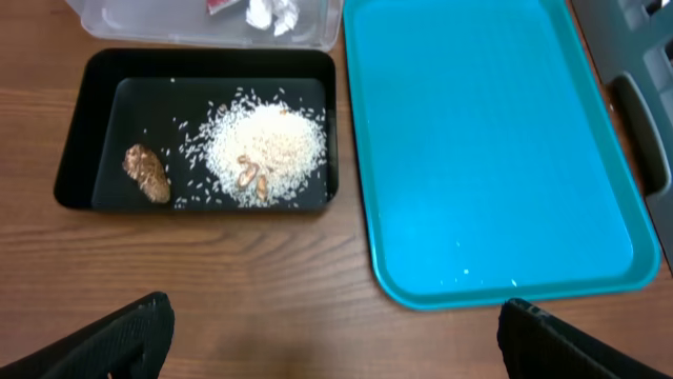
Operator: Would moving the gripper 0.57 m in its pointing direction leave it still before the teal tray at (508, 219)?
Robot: no
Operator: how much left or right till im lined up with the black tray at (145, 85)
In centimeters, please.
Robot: Roughly 22.8 cm to the left for the black tray at (145, 85).
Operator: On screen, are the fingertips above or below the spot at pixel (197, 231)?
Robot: The fingertips appear below the spot at pixel (197, 231) in the image.
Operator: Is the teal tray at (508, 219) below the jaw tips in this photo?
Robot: No.
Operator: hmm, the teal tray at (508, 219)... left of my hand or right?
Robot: Right, no doubt.
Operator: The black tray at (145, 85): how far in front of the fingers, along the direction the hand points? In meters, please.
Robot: The black tray at (145, 85) is 0.343 m ahead.
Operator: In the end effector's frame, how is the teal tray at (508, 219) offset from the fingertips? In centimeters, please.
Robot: Measured from the fingertips in the gripper's own frame, the teal tray at (508, 219) lies 18.7 cm to the right, 12.0 cm down and 25.1 cm forward.
